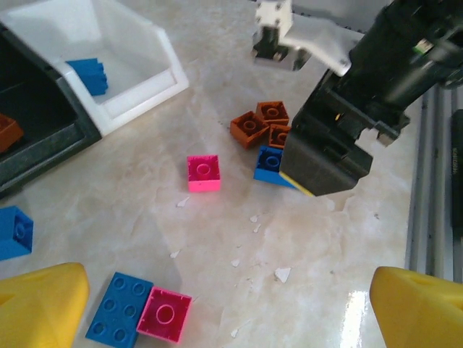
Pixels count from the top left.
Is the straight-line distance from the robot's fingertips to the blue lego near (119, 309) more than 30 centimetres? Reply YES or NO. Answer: NO
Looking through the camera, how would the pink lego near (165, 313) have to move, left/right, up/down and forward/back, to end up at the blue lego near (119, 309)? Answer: Left by 3.3 centimetres; up by 0.3 centimetres; back by 0.0 centimetres
